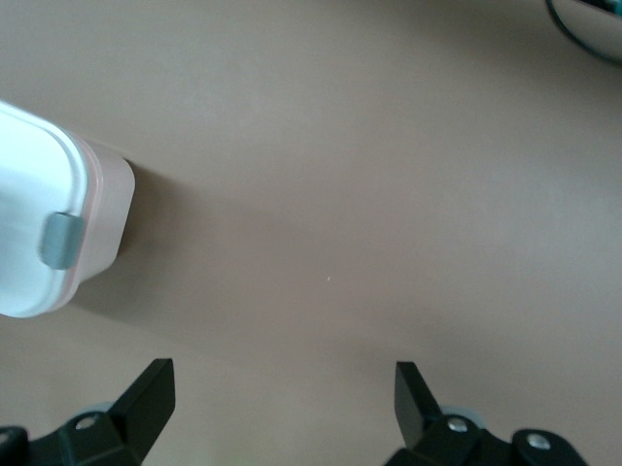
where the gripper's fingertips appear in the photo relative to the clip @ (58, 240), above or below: Below
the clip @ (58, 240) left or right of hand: Left
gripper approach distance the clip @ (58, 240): 292 mm
